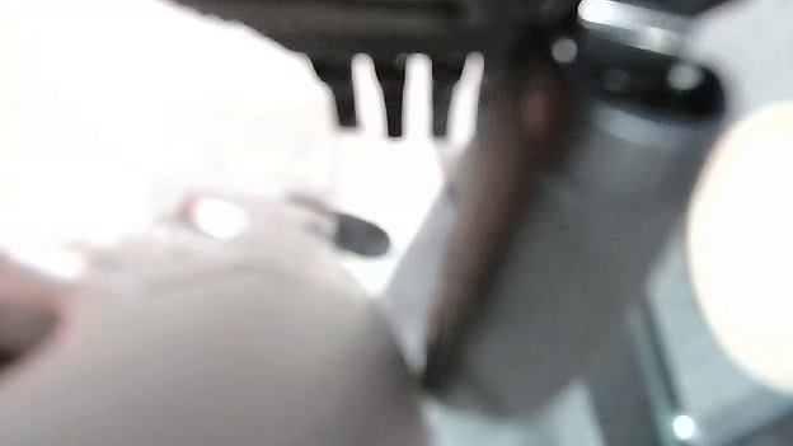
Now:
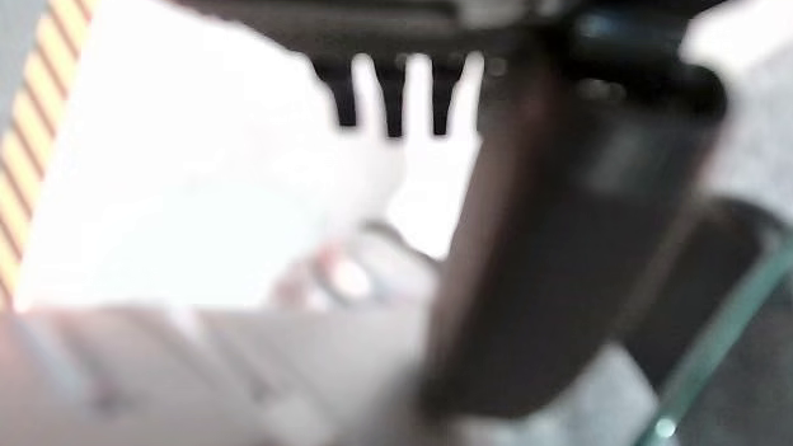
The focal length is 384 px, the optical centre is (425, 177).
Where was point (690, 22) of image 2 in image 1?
on the gripper
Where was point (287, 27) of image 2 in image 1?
on the gripper
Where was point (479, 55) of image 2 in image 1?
on the gripper
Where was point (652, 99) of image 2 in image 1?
on the gripper
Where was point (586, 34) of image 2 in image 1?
on the gripper
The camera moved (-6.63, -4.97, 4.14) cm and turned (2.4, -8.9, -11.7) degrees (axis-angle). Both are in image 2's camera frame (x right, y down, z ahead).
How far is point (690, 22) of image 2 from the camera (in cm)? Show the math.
Same point in image 1: it moves with the camera, so can't triangulate
Depth ≈ 5.2 cm
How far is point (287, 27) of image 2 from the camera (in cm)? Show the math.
Same point in image 1: it moves with the camera, so can't triangulate
Depth ≈ 6.3 cm
